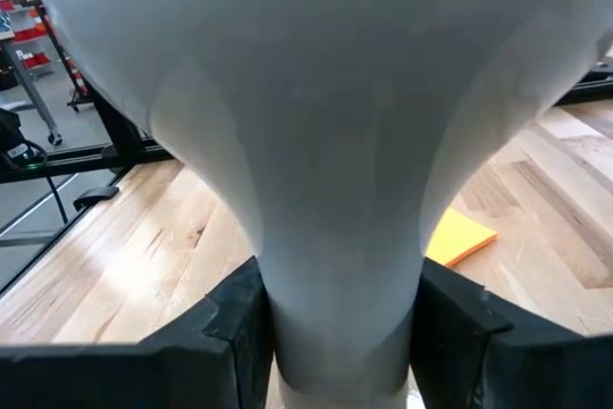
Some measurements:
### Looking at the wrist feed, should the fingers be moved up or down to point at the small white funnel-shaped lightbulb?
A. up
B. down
A. up

